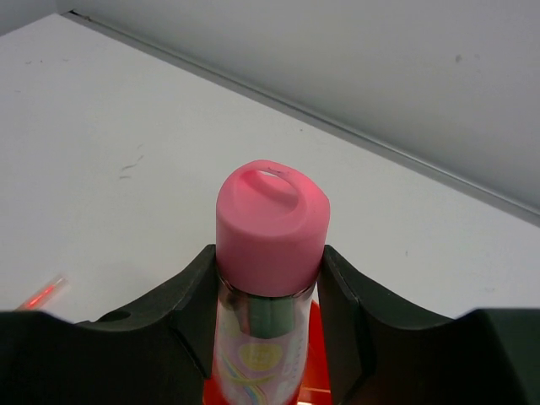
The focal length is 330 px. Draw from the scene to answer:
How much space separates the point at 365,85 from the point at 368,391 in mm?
519

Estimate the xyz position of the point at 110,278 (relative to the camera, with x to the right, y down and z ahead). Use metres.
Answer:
(-0.169, 0.073, 0.335)

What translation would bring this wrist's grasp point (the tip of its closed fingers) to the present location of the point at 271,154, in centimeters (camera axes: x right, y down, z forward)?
(-0.4, -9.5, 32.2)

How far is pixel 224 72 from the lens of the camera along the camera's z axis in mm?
609

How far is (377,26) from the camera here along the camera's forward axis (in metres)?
0.456

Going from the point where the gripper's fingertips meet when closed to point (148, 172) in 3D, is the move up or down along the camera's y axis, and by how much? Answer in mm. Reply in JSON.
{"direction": "up", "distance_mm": 65}

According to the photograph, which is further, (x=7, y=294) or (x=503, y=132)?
(x=503, y=132)

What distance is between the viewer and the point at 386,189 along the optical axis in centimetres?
46.4

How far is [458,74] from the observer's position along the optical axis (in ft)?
1.490

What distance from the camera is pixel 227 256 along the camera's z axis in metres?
0.117

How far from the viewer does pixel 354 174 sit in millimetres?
473

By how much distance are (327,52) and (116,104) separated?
0.328 meters

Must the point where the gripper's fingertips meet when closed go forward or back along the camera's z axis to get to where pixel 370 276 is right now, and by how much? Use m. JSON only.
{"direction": "forward", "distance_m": 0.231}

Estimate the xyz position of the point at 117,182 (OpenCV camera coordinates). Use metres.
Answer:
(-0.195, -0.029, 0.405)

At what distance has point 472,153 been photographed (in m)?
0.520

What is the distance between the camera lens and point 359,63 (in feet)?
1.646

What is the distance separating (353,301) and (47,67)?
62.1 centimetres

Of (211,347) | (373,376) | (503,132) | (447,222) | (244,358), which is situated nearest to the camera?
(373,376)

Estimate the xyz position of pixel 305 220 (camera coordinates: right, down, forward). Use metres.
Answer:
(0.010, 0.005, 0.112)

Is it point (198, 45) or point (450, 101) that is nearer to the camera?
point (450, 101)

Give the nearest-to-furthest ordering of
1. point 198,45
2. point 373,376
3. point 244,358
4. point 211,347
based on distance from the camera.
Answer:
point 373,376 → point 211,347 → point 244,358 → point 198,45

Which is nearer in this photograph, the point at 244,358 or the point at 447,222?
the point at 244,358

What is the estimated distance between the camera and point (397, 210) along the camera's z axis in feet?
1.459

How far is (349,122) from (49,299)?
49.1 centimetres

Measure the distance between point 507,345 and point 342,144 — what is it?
19.34 inches

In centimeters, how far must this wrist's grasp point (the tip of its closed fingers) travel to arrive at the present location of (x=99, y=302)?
25.0

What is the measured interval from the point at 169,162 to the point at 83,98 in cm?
18.2
